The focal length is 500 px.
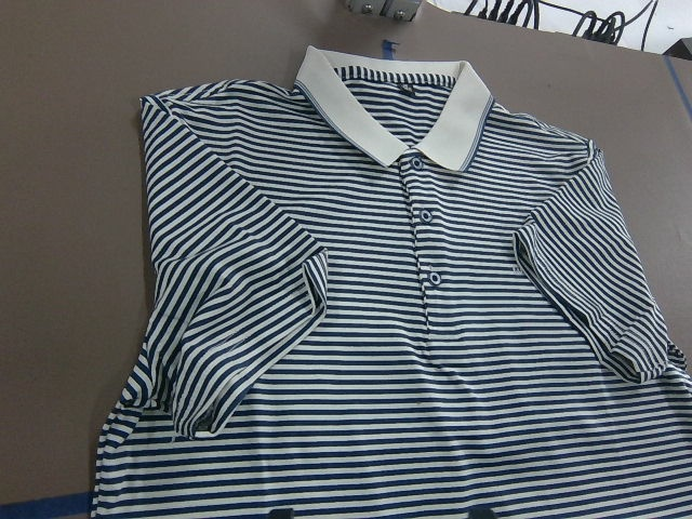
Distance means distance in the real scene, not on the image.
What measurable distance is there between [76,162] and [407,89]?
0.875ft

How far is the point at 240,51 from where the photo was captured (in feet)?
1.330

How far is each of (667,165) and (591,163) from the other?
0.138 metres

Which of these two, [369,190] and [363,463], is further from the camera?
[369,190]

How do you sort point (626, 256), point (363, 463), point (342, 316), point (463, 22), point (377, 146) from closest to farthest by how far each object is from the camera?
point (363, 463)
point (342, 316)
point (377, 146)
point (626, 256)
point (463, 22)

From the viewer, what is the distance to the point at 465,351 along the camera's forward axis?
0.365 metres

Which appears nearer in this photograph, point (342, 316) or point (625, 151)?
point (342, 316)

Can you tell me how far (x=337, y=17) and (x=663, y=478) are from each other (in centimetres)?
46.9

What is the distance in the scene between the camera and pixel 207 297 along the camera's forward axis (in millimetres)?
314

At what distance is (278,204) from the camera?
363 millimetres

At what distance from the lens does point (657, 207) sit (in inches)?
20.03

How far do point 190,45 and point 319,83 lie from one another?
0.103 meters

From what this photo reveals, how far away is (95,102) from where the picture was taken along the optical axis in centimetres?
34.6

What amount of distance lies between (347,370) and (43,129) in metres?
0.253

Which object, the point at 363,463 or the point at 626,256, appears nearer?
the point at 363,463

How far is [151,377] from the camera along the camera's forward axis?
28.5cm

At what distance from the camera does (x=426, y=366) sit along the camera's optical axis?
0.351 meters

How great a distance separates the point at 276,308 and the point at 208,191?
0.306ft

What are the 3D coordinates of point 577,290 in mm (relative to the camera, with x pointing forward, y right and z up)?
(419, 193, -23)

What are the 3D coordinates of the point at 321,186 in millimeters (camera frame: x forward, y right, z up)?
(381, -19, 58)

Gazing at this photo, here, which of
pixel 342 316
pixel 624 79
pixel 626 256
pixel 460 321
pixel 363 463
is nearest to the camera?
pixel 363 463

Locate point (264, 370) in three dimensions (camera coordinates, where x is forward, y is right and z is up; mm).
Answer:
(310, -51, -66)

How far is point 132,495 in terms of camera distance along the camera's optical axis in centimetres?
26.6
